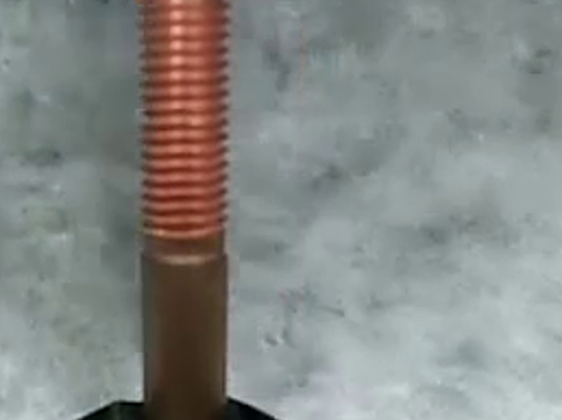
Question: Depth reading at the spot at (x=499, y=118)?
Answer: Close to 5.4 in.

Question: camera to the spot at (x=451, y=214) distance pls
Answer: Depth: 5.5 in.

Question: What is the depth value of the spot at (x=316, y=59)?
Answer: Depth: 5.1 in.

